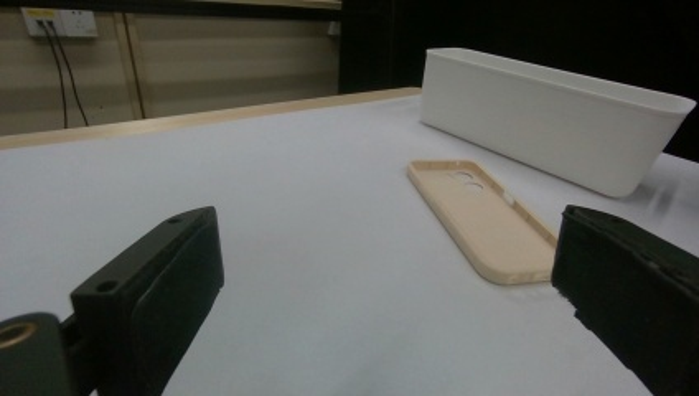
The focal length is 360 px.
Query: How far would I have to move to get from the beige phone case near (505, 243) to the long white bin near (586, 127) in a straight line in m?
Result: 0.170 meters
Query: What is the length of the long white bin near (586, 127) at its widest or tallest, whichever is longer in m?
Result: 0.254 meters
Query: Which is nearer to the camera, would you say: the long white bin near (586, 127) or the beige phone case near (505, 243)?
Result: the beige phone case
